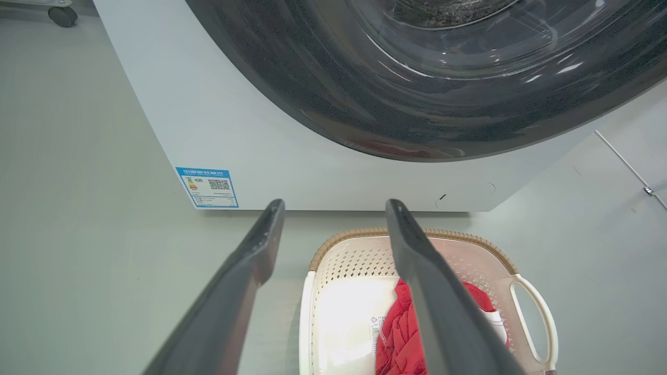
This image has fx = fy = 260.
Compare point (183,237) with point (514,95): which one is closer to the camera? point (514,95)
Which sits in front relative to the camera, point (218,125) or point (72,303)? point (218,125)
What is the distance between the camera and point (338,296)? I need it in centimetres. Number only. 41
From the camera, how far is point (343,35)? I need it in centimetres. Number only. 21
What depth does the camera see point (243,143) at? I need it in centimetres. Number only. 32
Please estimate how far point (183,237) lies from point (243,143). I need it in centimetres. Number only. 23
